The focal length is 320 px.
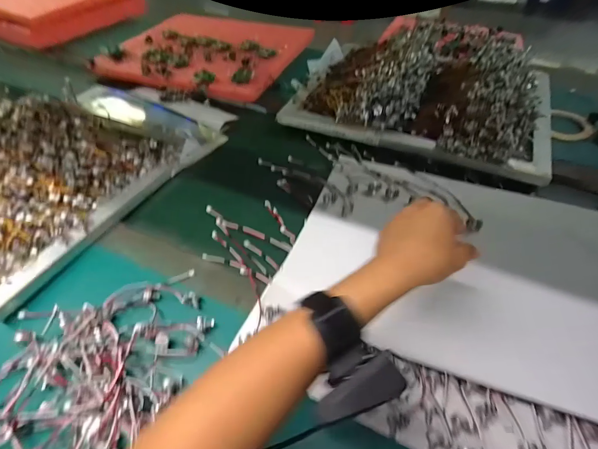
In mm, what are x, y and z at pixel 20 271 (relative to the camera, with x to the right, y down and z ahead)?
(-380, 64, 443)

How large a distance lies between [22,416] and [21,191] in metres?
0.33

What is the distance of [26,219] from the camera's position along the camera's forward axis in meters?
0.48

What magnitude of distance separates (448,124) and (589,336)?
0.45 meters

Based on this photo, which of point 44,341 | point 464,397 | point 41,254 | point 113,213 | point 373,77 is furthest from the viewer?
point 373,77

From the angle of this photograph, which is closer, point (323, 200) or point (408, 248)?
point (408, 248)

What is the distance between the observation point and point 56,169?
0.53m

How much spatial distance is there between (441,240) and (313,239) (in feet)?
0.75

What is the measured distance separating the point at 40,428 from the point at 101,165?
0.39m

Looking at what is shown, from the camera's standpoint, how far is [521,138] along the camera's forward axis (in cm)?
60.5

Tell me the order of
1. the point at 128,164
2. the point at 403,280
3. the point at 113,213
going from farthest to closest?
1. the point at 128,164
2. the point at 113,213
3. the point at 403,280

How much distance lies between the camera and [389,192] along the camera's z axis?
0.54m

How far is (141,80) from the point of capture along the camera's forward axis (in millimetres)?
813

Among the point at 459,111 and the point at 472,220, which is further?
the point at 459,111

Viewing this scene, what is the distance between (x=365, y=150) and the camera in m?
0.65

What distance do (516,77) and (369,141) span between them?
301 millimetres

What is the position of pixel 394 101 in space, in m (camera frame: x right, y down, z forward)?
(0.188, -0.242, 0.638)

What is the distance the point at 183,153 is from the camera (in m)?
0.63

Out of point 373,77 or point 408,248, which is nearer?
point 408,248

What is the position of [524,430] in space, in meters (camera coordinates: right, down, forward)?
(0.232, 0.211, 0.333)

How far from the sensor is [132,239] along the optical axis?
518 mm

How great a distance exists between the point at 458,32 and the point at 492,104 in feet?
2.15

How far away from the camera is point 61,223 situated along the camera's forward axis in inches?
19.15
